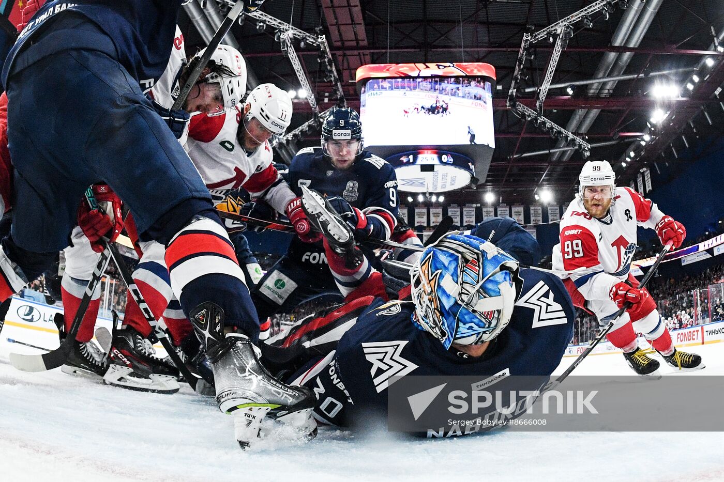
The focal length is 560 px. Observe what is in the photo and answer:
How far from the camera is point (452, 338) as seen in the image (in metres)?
1.40

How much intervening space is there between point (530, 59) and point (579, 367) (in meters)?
8.63

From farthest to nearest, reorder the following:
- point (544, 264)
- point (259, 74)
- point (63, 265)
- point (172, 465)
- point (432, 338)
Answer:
point (544, 264) → point (259, 74) → point (63, 265) → point (432, 338) → point (172, 465)

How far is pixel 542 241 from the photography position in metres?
20.8

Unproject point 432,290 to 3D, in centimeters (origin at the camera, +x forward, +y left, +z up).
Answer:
(141, -17, -12)

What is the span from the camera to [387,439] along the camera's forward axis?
1.51 meters

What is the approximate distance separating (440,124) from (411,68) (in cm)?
131

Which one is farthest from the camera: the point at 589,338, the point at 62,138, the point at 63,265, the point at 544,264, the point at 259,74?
the point at 544,264

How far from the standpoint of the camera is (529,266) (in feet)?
6.40

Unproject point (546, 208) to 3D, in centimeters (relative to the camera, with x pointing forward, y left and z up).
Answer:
(2097, -686, 121)

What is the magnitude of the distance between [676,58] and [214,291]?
1500cm

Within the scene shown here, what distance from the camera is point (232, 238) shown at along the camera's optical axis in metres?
3.39

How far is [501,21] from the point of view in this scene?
12.7 m

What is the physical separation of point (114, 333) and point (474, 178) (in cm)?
1189

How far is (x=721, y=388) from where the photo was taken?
7.69ft

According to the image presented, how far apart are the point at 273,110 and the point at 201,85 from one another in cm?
88

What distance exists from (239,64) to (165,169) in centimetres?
130

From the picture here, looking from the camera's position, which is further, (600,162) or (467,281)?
(600,162)

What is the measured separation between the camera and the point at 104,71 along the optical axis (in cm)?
121

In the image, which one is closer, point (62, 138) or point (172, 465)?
point (172, 465)

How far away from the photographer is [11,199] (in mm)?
1645

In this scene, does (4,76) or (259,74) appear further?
(259,74)

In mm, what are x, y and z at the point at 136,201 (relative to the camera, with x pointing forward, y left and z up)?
(1114, 445, 78)
